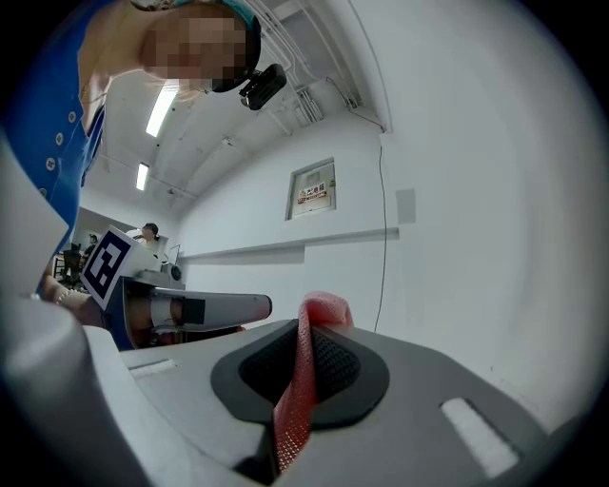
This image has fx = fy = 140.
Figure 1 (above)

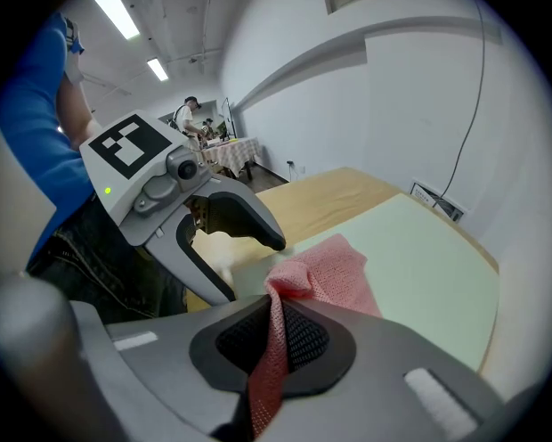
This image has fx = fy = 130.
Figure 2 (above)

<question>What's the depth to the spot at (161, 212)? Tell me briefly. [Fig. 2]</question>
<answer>The camera is 9.5 cm from the spot at (161, 212).</answer>
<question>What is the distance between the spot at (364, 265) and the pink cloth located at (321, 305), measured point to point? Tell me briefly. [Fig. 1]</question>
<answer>Somewhere around 80.7 cm.</answer>
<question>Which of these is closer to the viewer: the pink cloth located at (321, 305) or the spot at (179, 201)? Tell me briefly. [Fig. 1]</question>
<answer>It's the pink cloth located at (321, 305).</answer>
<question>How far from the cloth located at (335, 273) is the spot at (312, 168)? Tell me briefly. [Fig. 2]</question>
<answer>Around 144.2 cm, point to point.</answer>
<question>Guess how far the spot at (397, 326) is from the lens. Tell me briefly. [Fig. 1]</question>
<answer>It's about 64.1 cm away.</answer>
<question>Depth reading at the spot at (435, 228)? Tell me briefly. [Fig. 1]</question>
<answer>About 44.8 cm from the camera.</answer>
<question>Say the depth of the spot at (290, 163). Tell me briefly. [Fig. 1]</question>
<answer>Its depth is about 140.4 cm.</answer>
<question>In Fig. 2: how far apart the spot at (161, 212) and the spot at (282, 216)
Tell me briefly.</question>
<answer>The distance is about 23.2 cm.</answer>
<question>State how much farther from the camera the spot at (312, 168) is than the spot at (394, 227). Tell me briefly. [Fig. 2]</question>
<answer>About 122.9 cm.</answer>
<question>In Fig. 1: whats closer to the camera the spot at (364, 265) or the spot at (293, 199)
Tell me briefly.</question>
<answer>It looks like the spot at (364, 265) is nearer.</answer>
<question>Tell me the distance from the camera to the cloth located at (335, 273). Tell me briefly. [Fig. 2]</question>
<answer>It's roughly 12.0 cm from the lens.</answer>
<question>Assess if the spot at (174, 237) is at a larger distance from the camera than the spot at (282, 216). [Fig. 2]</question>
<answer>No</answer>
